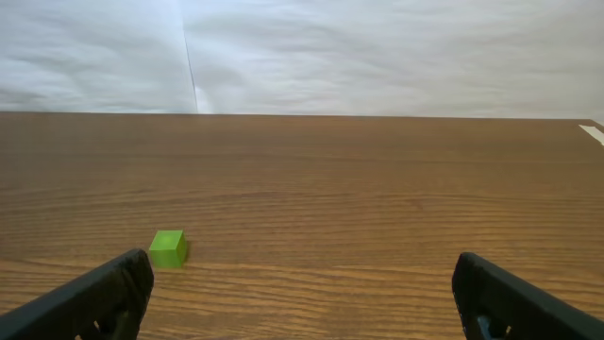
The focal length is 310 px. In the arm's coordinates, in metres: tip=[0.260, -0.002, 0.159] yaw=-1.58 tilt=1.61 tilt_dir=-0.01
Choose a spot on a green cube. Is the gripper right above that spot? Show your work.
Green cube: at (169, 247)
Where the gripper would land: below the picture
Gap right in the picture ≈ -0.137 m
Gap up in the picture ≈ 0.135 m
Picture right, in the arm's axes = (cos(yaw), sin(yaw)) = (cos(-1.58), sin(-1.58)) = (-0.009, -1.000)
Picture up, in the arm's axes = (-sin(yaw), cos(yaw)) = (1.000, -0.009)
Move = gap right × picture right + gap up × picture up = -0.137 × (-0.009, -1.000) + 0.135 × (1.000, -0.009) = (0.136, 0.136) m
New position = tip + move = (0.260, -0.002) + (0.136, 0.136) = (0.396, 0.134) m
Length of the move = √(0.136² + 0.136²) = 0.192 m
Lined up (within 0.02 m)? 0.192 ≥ 0.02, so no
